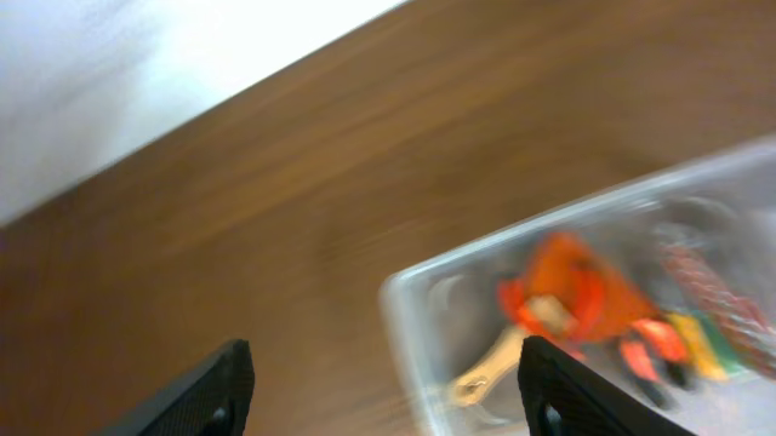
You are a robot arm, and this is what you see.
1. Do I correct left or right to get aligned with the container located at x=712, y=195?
Right
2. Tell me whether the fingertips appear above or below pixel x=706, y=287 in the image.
Below
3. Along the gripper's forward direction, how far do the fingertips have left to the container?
0.254 m
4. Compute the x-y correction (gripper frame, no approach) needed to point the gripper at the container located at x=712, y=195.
0.291 m to the right, 0.063 m down
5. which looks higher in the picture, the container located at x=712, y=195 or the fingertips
The container located at x=712, y=195
